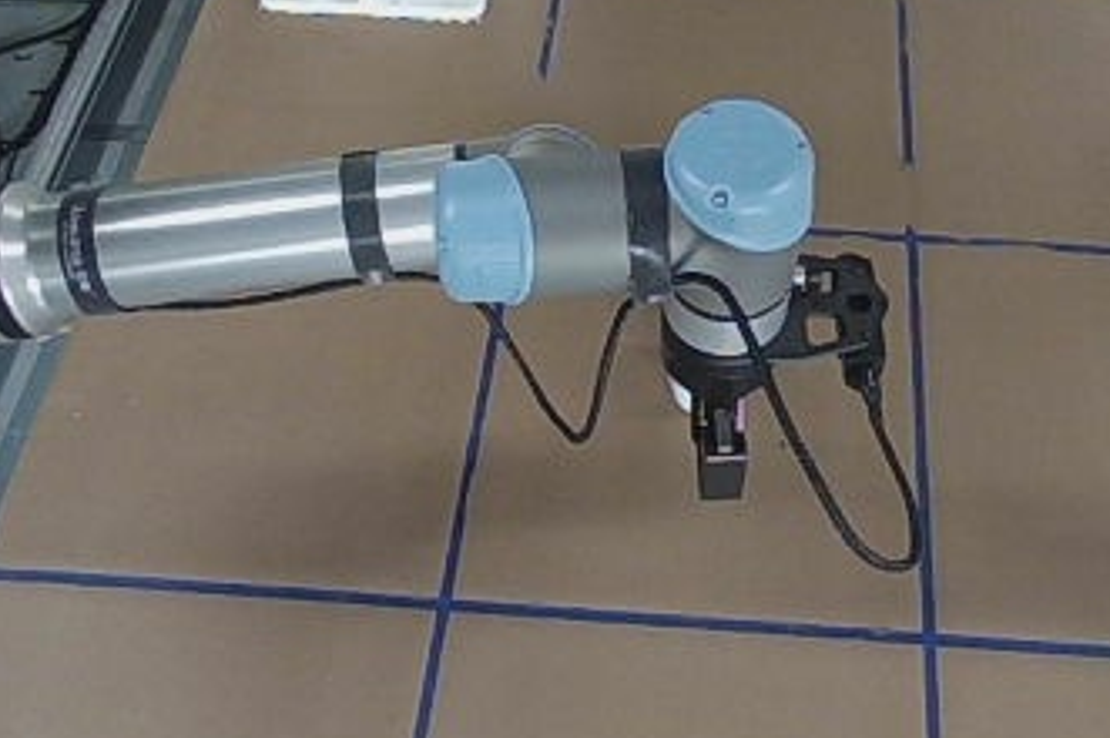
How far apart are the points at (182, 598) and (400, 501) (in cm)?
19.0
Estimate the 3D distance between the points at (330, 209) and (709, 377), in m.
0.24
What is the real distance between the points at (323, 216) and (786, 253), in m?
0.28
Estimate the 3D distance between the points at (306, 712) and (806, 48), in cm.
84.6
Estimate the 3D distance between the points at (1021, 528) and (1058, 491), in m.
0.05
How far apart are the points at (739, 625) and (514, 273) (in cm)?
50.8
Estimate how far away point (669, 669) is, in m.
0.99
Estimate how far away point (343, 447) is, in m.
1.11
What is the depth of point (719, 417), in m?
0.78
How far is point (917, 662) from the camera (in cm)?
99.9
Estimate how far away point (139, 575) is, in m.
1.04
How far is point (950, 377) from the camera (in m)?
1.15
